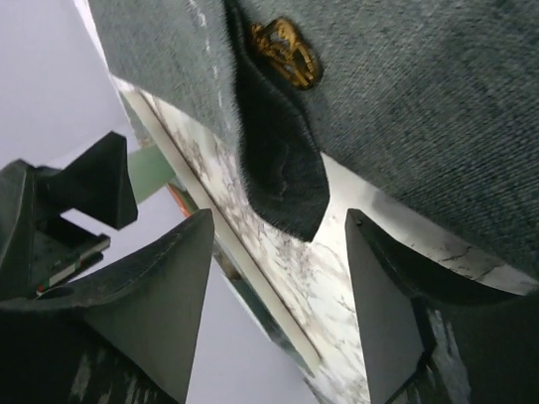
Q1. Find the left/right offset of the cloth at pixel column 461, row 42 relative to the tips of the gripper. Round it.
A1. right by 4cm

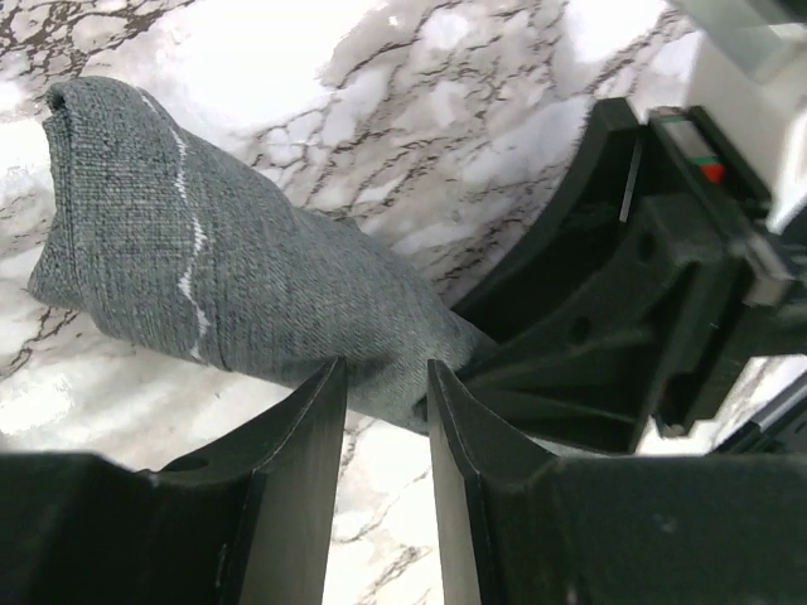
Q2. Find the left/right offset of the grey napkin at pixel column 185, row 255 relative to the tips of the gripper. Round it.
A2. left by 5cm

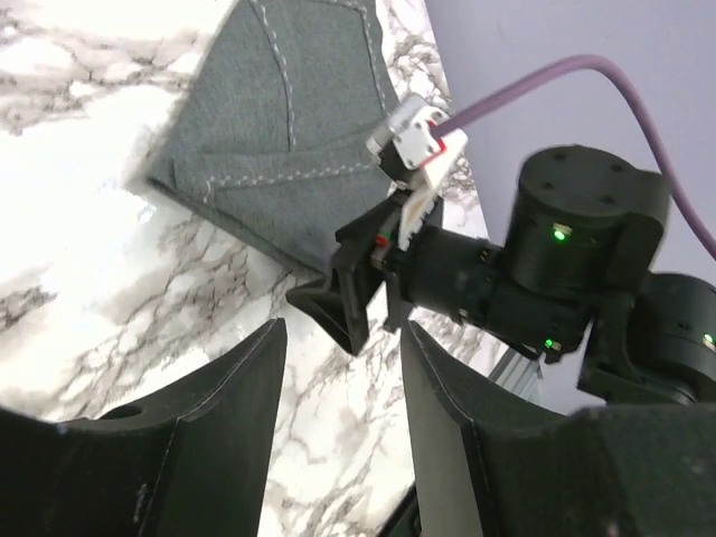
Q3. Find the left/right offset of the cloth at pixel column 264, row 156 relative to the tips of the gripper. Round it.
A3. left by 7cm

